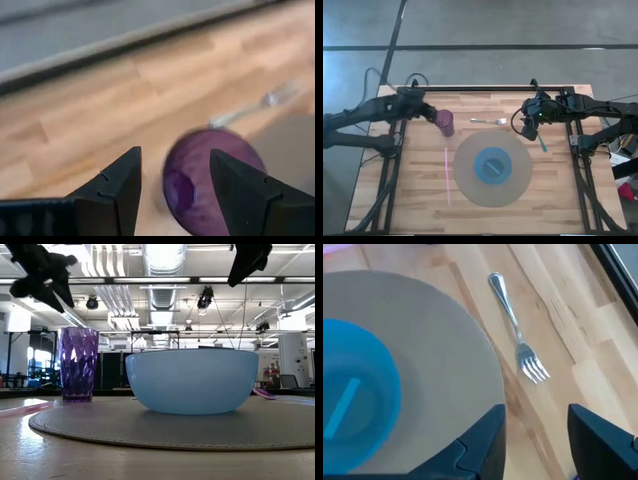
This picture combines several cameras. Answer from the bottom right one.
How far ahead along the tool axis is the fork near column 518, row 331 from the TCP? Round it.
Around 29 centimetres.
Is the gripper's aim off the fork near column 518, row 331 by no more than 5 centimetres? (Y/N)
Y.
